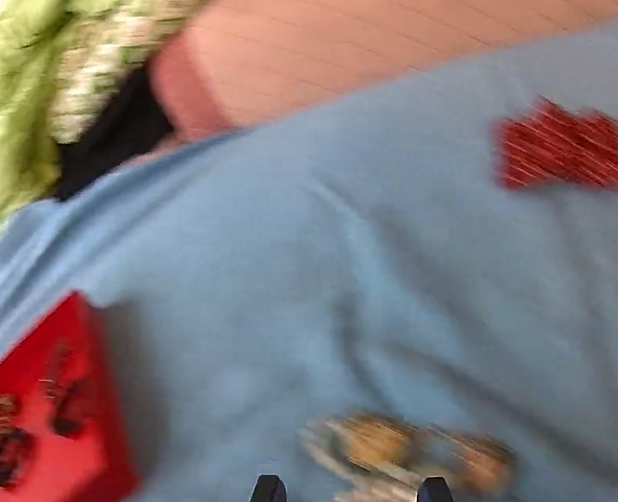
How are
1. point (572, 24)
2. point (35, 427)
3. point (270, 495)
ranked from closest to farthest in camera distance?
1. point (270, 495)
2. point (35, 427)
3. point (572, 24)

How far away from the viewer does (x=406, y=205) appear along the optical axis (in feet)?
1.08

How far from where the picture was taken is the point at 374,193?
1.181ft

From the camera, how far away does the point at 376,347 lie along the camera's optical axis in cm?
25.4

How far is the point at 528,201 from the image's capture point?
281 mm

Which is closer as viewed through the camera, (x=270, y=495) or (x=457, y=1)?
(x=270, y=495)

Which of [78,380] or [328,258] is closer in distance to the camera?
[328,258]

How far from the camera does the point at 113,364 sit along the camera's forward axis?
365mm

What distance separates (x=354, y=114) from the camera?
18.92 inches

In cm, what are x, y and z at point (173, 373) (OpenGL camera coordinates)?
(-9.7, -8.3, -32.0)

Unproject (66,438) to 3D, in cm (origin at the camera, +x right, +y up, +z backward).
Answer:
(-19.7, -13.7, -32.4)

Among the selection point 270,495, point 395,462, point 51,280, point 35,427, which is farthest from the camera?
point 51,280

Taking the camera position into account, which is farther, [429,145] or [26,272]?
[26,272]

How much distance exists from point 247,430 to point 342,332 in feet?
0.26

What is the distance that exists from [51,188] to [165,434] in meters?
0.61

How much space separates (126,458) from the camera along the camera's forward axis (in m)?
0.28

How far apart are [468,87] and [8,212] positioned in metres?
0.72

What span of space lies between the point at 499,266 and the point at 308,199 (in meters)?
0.18

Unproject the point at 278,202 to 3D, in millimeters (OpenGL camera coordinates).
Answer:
(-26, 42, -415)

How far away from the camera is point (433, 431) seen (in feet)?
0.66

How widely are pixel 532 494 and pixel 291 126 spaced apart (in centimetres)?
46.2

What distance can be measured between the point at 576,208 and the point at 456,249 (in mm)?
81

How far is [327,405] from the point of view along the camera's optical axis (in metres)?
0.24
